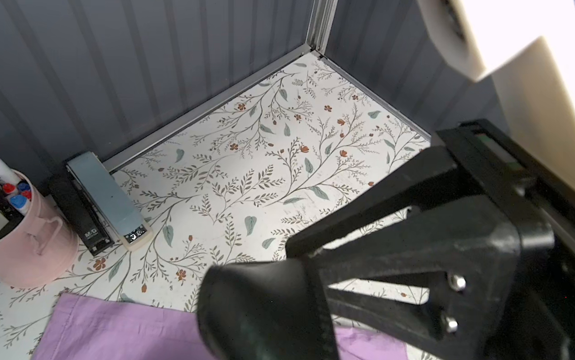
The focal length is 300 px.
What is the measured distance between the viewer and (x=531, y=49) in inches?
2.96

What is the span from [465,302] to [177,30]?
499mm

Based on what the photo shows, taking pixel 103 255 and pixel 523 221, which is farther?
pixel 103 255

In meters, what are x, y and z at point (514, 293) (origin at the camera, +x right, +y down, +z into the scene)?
(0.072, 0.034, 0.095)

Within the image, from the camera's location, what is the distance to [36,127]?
1.306 ft

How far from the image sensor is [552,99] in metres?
0.081

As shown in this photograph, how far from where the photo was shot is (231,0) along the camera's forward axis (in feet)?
1.690

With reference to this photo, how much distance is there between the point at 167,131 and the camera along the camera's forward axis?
543 mm

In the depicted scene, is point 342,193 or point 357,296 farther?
point 342,193

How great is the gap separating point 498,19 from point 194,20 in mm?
496

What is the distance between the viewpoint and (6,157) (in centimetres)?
39.2

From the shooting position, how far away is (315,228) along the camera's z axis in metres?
0.139

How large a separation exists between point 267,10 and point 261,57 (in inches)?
3.67

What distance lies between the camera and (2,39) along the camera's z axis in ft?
1.054

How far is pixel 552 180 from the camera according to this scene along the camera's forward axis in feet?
0.330

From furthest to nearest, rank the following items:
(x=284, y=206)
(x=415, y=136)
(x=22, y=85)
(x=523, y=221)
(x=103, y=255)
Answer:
(x=415, y=136)
(x=284, y=206)
(x=103, y=255)
(x=22, y=85)
(x=523, y=221)

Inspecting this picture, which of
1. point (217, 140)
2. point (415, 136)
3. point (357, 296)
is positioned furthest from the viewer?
point (415, 136)

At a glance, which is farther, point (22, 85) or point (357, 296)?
point (22, 85)

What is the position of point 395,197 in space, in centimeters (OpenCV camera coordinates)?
(4.6, 0.7, 12.7)

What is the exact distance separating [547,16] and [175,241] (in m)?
0.447

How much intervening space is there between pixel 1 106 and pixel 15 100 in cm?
1.4

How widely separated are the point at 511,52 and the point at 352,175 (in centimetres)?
48.5

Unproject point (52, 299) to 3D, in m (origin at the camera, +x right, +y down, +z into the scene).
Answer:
(-0.290, 0.139, 0.378)
